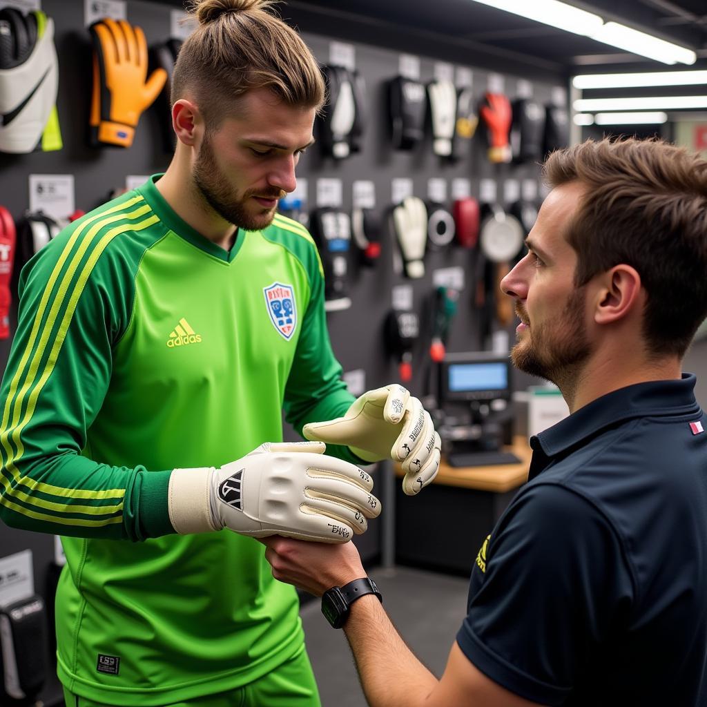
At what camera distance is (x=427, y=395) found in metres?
4.81

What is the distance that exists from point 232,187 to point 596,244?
722 mm

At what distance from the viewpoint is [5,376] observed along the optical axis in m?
1.50

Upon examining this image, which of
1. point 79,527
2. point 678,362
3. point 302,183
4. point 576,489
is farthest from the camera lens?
point 302,183

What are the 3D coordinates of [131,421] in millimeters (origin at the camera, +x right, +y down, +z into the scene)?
(-394, 121, 1563)

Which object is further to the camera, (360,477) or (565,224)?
(360,477)

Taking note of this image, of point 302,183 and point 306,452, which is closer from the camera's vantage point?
point 306,452

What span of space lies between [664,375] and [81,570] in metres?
1.09

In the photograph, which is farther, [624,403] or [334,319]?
[334,319]

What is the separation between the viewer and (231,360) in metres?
1.66

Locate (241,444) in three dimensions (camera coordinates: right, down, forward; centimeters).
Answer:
(-21, 17, 166)

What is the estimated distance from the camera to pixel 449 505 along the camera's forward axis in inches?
170

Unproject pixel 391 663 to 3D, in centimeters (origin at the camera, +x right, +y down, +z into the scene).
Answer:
(5, 43, 122)

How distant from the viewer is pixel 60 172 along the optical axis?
2.86 meters

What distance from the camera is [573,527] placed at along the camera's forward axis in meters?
1.00

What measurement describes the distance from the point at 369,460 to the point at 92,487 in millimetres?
641

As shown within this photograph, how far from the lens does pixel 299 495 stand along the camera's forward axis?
1405mm

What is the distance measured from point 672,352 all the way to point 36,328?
3.26 ft

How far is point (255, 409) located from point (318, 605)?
2.60m

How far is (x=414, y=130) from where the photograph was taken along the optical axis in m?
4.32

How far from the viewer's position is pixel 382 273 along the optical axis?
14.5 feet

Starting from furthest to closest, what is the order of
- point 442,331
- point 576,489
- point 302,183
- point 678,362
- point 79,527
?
point 442,331 → point 302,183 → point 79,527 → point 678,362 → point 576,489

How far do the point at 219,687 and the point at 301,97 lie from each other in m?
1.10
